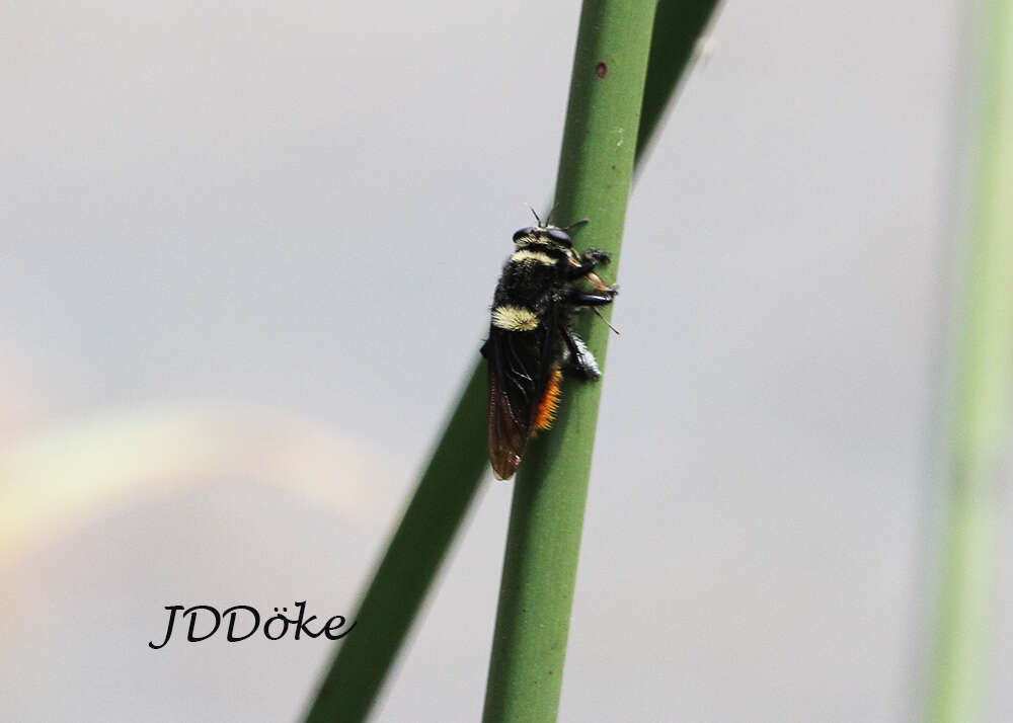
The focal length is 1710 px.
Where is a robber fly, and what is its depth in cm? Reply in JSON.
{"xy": [537, 334], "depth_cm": 15.2}
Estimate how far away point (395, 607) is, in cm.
13.0
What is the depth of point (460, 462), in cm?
12.9
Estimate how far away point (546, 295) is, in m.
0.154
